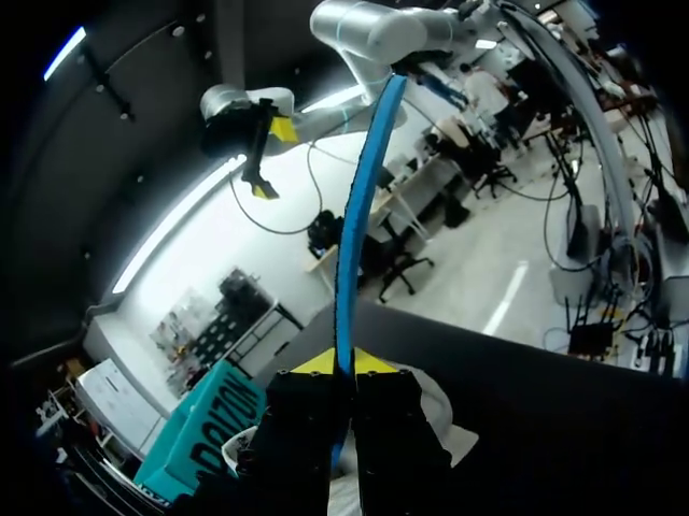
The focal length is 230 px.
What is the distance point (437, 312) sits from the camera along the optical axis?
5.061 feet

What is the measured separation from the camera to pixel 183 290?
256.5 cm

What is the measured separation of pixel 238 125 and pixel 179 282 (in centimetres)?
319.3

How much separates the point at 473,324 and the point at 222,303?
2.552 metres

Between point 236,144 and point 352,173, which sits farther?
point 352,173

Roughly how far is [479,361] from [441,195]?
400.4 centimetres

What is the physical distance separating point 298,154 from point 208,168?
1348 mm

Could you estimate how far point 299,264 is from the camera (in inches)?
117.69

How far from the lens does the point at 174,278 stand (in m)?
2.547

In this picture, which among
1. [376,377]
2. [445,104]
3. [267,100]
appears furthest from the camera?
[445,104]

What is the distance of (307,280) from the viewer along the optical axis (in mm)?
3002

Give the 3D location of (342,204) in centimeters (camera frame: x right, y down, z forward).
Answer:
(-3.8, -85.9, 323.4)

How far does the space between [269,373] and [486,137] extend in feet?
12.659

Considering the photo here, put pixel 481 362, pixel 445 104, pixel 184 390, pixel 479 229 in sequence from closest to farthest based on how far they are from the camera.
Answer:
pixel 481 362 → pixel 479 229 → pixel 184 390 → pixel 445 104

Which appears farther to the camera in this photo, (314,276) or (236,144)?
(314,276)

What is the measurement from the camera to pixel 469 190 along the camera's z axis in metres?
3.019

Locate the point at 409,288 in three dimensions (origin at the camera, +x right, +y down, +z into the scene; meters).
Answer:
(0.601, 0.233, 2.067)

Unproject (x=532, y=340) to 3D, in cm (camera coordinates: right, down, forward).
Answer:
(85.3, 35.0, 73.3)

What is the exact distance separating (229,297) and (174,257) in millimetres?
1163

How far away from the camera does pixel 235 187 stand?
278.8 cm

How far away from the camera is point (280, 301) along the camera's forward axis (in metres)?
2.887

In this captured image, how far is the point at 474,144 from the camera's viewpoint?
2328mm

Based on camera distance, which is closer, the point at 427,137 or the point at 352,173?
the point at 427,137
